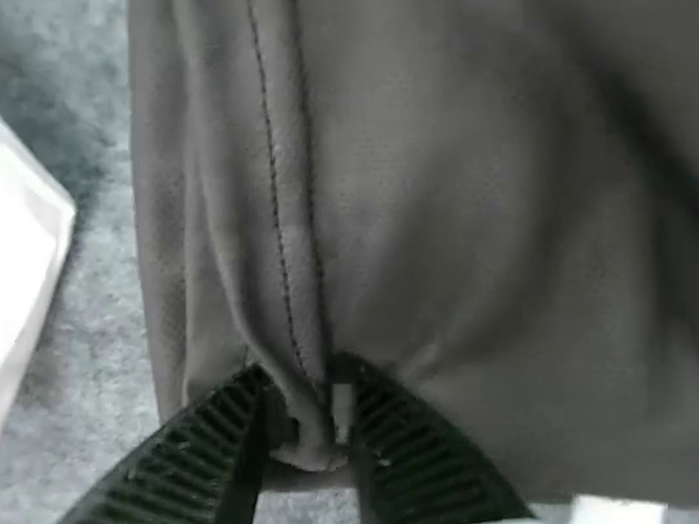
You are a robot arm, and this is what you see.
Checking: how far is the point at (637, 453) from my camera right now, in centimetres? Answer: 12.2 cm.
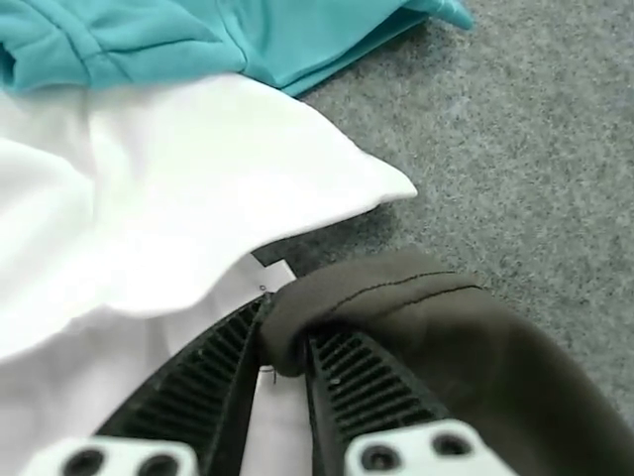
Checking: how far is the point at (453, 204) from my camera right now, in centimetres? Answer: 16.2 cm.
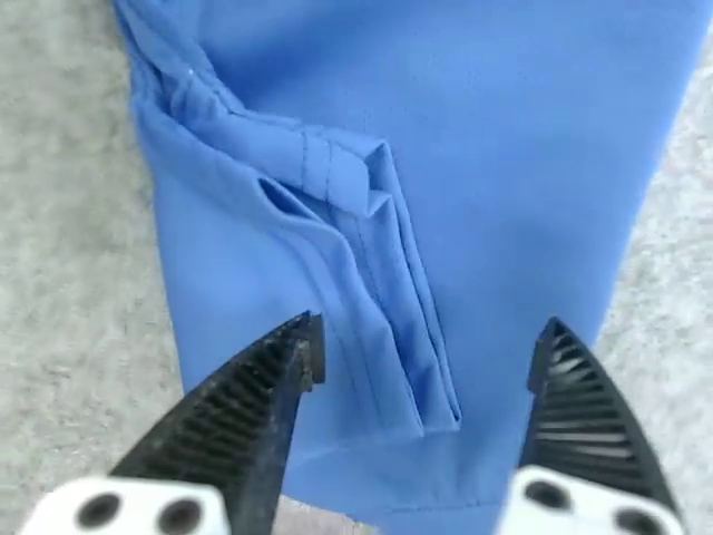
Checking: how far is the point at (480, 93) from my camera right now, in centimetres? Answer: 13.6 cm.
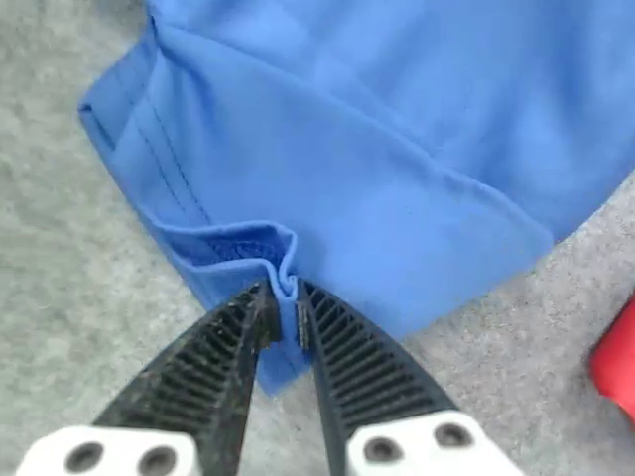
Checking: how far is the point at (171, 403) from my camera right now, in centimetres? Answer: 8.6 cm.
